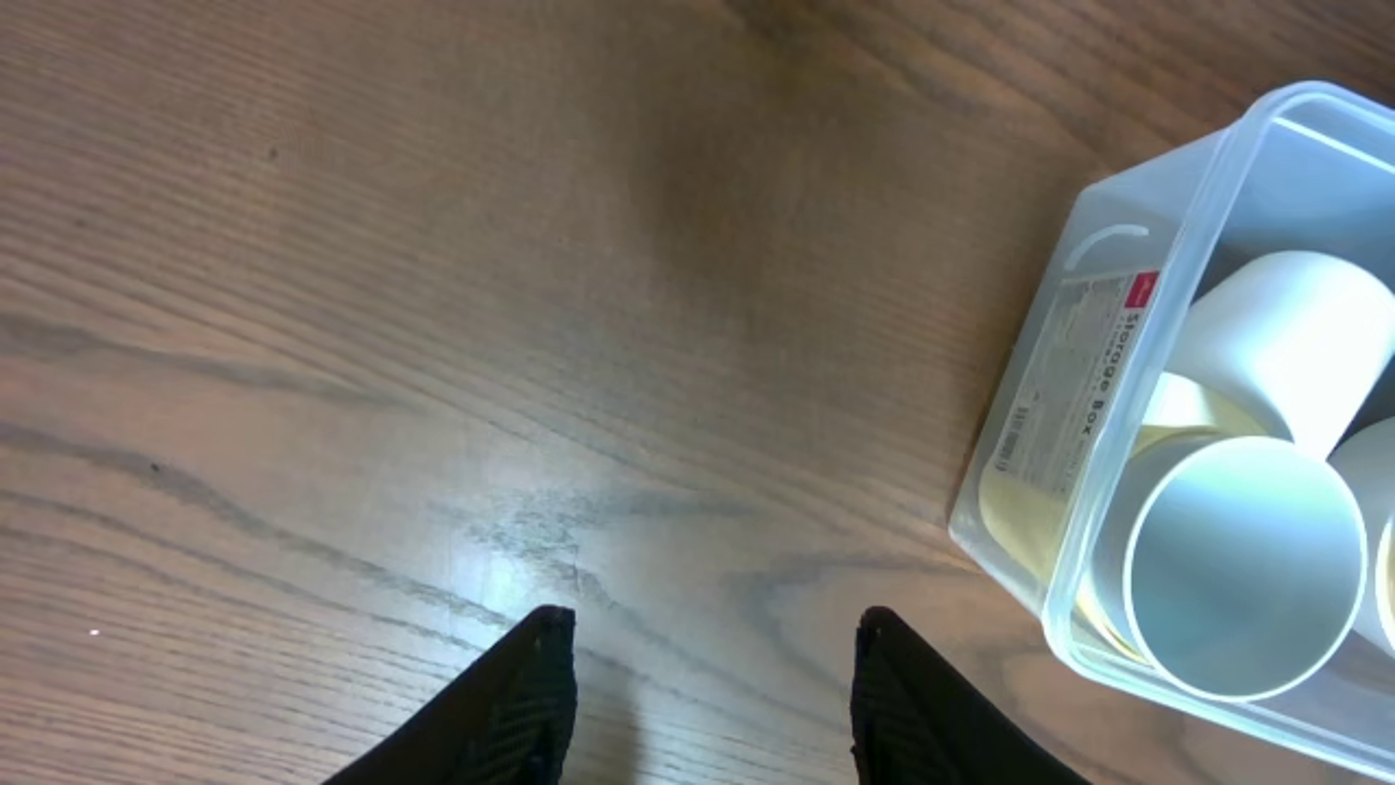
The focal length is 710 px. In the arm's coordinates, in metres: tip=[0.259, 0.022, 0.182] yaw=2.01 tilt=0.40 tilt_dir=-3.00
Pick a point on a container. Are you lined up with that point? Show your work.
Container: at (1276, 186)
Spot straight below the gripper: (640, 444)
Error right in the picture ~ 0.206 m
Error up in the picture ~ 0.095 m
Picture right, in the arm's axes = (cos(yaw), sin(yaw)) = (cos(2.01), sin(2.01)) = (-0.425, 0.905)
Picture up, in the arm's axes = (-sin(yaw), cos(yaw)) = (-0.905, -0.425)
Move = error right * picture right + error up * picture up = 0.206 * (-0.425, 0.905) + 0.095 * (-0.905, -0.425) = (-0.174, 0.146) m
New position = tip + move = (0.259, 0.022) + (-0.174, 0.146) = (0.085, 0.168) m
Distance to move = sqrt((-0.174)**2 + 0.146**2) = 0.227 m
Lined up (within 0.02 m)? 0.227 >= 0.02, so no
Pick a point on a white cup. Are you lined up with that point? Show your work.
White cup: at (1228, 565)
Spot straight below the gripper: (640, 444)
Error right in the picture ~ 0.177 m
Error up in the picture ~ -0.025 m
Picture right, in the arm's axes = (cos(yaw), sin(yaw)) = (cos(2.01), sin(2.01)) = (-0.425, 0.905)
Picture up, in the arm's axes = (-sin(yaw), cos(yaw)) = (-0.905, -0.425)
Move = error right * picture right + error up * picture up = 0.177 * (-0.425, 0.905) + (-0.025) * (-0.905, -0.425) = (-0.053, 0.171) m
New position = tip + move = (0.259, 0.022) + (-0.053, 0.171) = (0.206, 0.193) m
Distance to move = sqrt((-0.053)**2 + 0.171**2) = 0.179 m
Lined up (within 0.02 m)? 0.179 >= 0.02, so no
